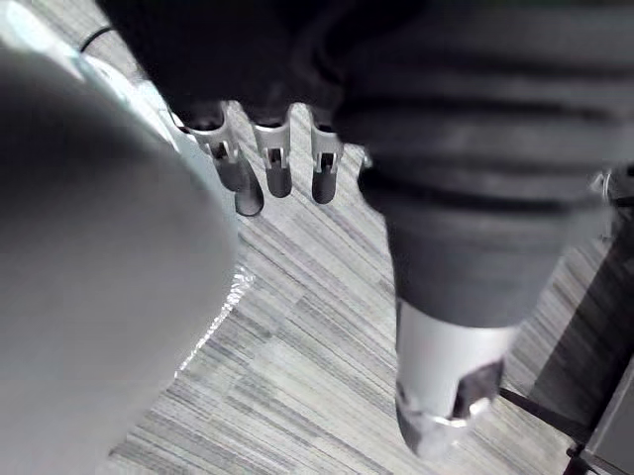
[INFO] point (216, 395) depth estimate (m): 0.529
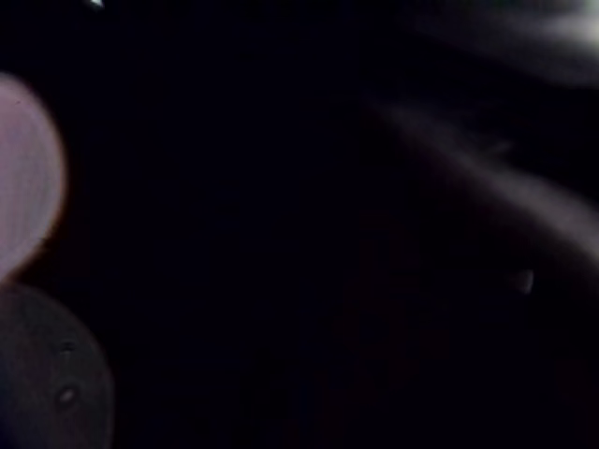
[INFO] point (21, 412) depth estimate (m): 0.192
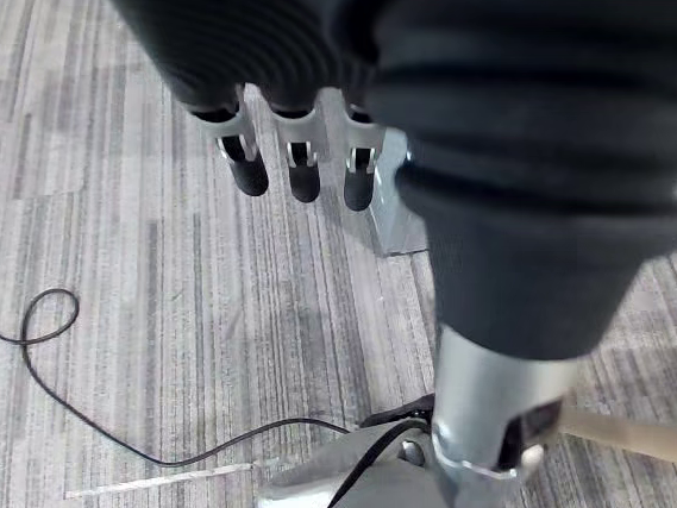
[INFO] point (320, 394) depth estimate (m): 0.503
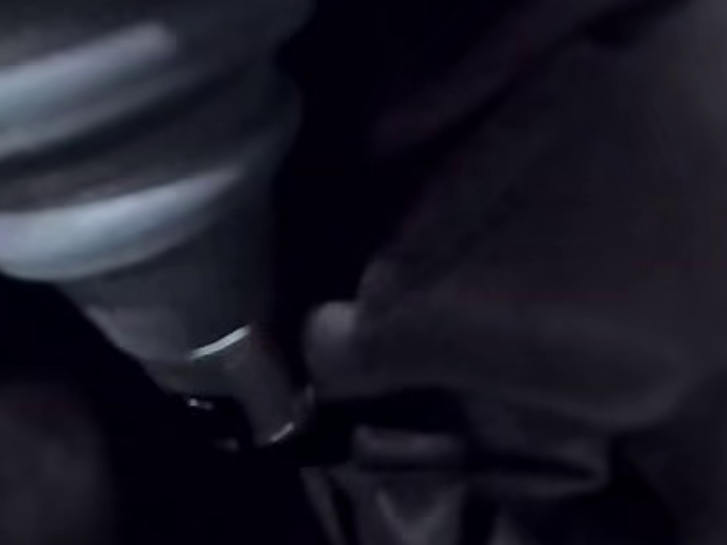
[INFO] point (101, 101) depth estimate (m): 0.043
